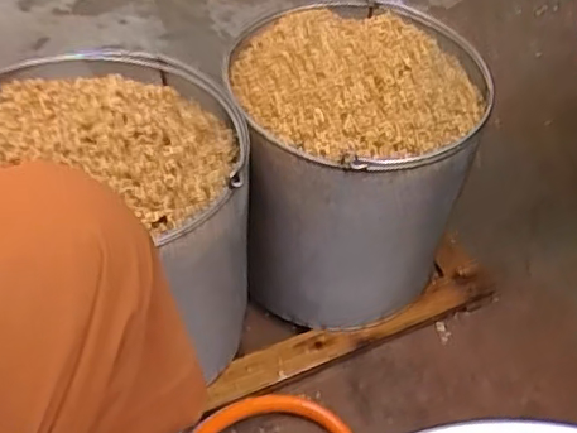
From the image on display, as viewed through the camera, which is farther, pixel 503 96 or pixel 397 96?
pixel 503 96

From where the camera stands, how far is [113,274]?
41.1 cm

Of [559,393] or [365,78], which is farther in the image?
[559,393]

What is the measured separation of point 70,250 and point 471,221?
0.76 meters

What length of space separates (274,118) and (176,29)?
688mm

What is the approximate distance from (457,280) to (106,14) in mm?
844

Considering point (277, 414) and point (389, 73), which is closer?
point (389, 73)

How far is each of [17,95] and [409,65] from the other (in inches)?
15.67

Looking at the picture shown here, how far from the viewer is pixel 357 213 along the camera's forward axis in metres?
0.74

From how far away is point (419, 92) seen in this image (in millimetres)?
722

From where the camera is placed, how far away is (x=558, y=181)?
1159 millimetres

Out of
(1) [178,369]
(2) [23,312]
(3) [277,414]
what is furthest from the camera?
(3) [277,414]

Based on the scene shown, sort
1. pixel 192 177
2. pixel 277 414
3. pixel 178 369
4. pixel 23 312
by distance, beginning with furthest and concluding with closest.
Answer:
pixel 277 414
pixel 192 177
pixel 178 369
pixel 23 312

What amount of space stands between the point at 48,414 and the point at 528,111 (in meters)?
1.06

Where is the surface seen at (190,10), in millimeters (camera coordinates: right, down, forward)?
(-186, -391, 1374)

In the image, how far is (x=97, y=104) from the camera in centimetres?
70.8

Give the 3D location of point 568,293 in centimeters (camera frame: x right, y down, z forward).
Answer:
(41.2, 11.3, 101.3)

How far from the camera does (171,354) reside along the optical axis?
0.56 metres

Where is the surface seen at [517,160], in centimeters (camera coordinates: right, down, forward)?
(38.5, -9.4, 117.1)

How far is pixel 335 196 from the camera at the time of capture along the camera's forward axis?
0.72 meters

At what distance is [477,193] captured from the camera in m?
1.09

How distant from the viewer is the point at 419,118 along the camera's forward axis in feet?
2.37

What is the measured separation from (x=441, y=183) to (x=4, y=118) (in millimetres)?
439
